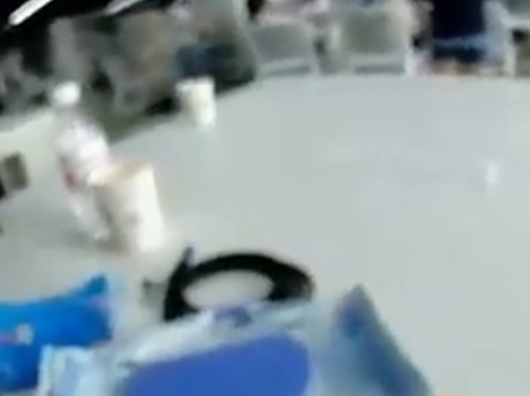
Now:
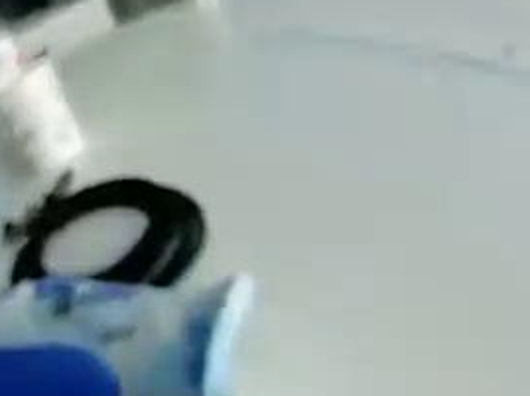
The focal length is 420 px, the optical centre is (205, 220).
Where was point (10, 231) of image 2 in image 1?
[150, 286]
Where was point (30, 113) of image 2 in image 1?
[136, 201]
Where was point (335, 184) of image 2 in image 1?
[378, 249]
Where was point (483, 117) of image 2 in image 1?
[452, 206]
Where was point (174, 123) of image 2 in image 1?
[242, 218]
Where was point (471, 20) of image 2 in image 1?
[431, 142]
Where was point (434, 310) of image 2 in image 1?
[453, 297]
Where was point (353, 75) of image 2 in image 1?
[362, 186]
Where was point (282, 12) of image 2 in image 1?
[283, 137]
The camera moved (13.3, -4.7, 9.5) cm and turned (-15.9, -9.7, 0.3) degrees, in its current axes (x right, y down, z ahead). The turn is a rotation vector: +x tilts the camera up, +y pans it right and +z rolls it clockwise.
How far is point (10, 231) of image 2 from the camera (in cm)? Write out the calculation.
Same point in image 1: (150, 286)
Lens distortion: too large to triangulate
Estimated depth ≈ 24.6 cm
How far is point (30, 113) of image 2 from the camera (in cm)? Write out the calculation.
Same point in image 1: (136, 201)
Lens distortion: too large to triangulate
Estimated depth ≈ 29.1 cm
